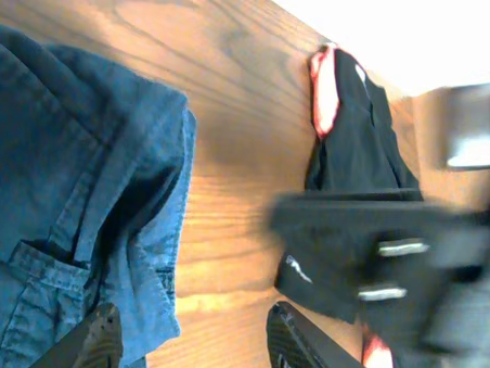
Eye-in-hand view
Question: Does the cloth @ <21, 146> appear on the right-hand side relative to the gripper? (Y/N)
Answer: N

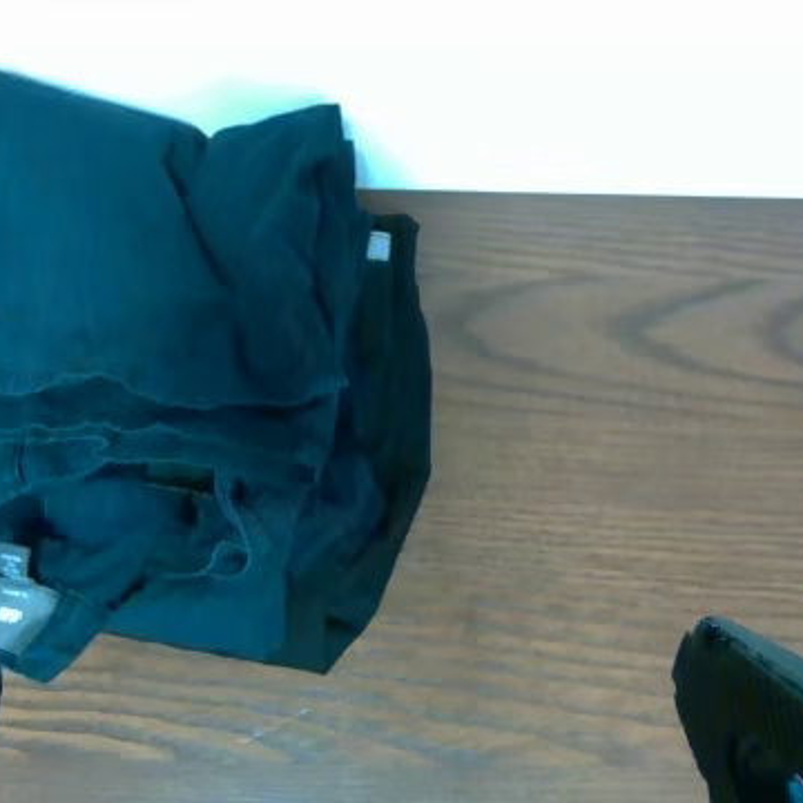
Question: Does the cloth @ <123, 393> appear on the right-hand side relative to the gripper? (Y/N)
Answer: N

